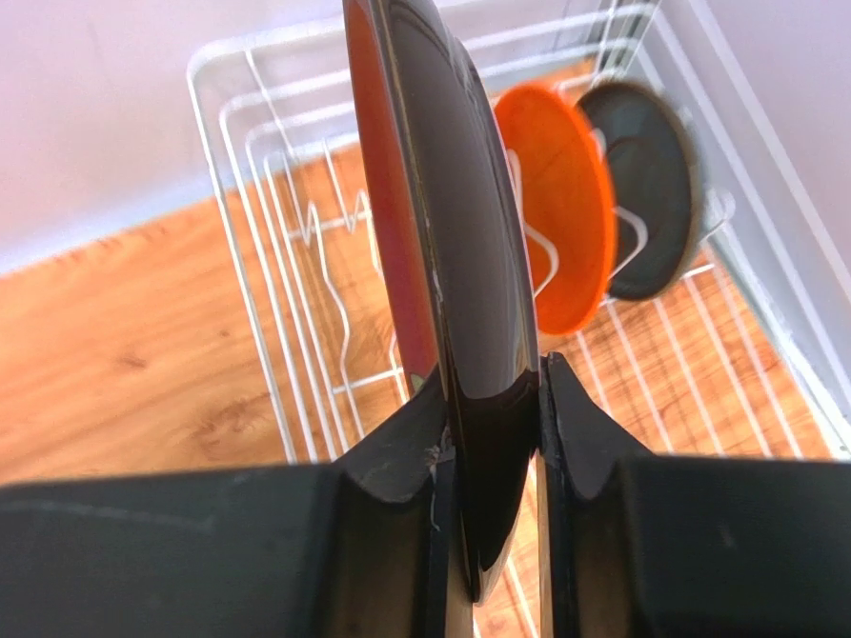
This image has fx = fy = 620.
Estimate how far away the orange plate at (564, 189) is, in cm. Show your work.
Real size ≈ 13.3 cm
Edge pixels: (540, 86), (588, 320)
Size in the image = √((588 − 540)² + (320 − 86)²) = 239 px
Distance = focal length × real size / size in the image = 620 × 13.3 / 239 = 34.5 cm
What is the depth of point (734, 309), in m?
0.453
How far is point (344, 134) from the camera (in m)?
0.439
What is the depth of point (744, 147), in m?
0.450
